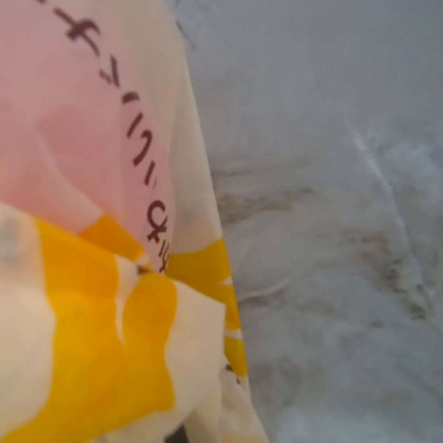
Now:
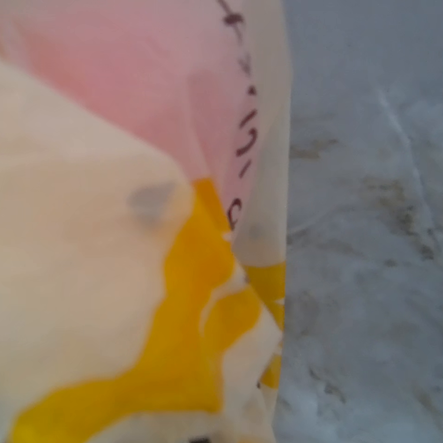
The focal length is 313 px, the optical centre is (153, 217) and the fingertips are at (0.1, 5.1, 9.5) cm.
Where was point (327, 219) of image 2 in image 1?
[305, 277]
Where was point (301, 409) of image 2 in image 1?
out of view
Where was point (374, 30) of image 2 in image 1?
[346, 66]
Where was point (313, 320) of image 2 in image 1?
[296, 389]
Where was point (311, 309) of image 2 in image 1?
[292, 377]
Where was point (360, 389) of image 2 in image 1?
out of view
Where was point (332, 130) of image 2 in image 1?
[306, 179]
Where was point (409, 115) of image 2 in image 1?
[389, 158]
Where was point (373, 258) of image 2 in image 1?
[358, 319]
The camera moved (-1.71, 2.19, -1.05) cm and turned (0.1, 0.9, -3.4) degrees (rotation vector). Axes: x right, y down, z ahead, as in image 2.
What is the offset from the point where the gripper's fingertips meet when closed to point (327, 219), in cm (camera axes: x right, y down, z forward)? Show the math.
Match in image 1: (305, 277)
Lens distortion: small
Corrected for the turn = (305, 277) rotated by (-0.1, -0.9, 3.4) degrees = (295, 286)
Parallax in y = 286 − 219 = 67 px
Pixels from centre = 286 − 217 = 69 px
Depth = (focal length × move down − pixels from centre × move ahead) / parallax = (313 × 2.19 − 69 × (-1.05)) / 67 = (685.47 − (-72.45)) / 67 = 757.92 / 67 = 11.3 cm
Right of the camera = (x − centre x) × depth / focal length = (327 − 153) × 11.3 / 313 = 6.3 cm
Down from the camera = (y − centre y) × depth / focal length = (219 − 217) × 11.3 / 313 = 0.1 cm
Offset = (right, down, depth) − fingertips = (6.3, 0.1, 11.3) − (0.1, 5.1, 9.5) = (6.2, -5.0, 1.8) cm
Is that point where the fingertips would close? no
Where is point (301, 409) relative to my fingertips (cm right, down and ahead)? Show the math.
Match in image 1: out of view, so can't triangulate
Depth by eye ≈ 12.0 cm
Right of the camera ≈ 5.7 cm
Down from the camera ≈ 6.9 cm
Offset = (right, down, depth) − fingertips = (5.7, 6.9, 12.0) − (0.1, 5.1, 9.5) = (5.6, 1.8, 2.5) cm
Is that point where the fingertips would close? no
